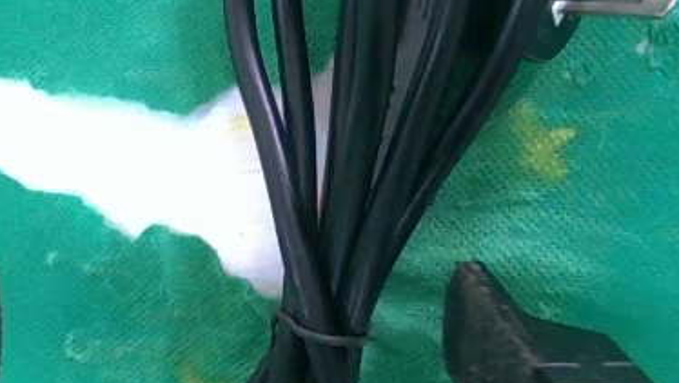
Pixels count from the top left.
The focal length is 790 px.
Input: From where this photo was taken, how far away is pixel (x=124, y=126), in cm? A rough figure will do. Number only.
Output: 19
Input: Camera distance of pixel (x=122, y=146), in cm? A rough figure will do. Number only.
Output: 19
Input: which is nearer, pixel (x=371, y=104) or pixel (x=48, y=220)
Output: pixel (x=371, y=104)
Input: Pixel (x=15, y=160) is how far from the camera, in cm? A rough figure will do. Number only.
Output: 19
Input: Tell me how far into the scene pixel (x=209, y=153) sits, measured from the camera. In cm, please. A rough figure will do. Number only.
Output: 19
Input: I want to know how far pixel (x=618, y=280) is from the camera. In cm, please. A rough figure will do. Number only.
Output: 19
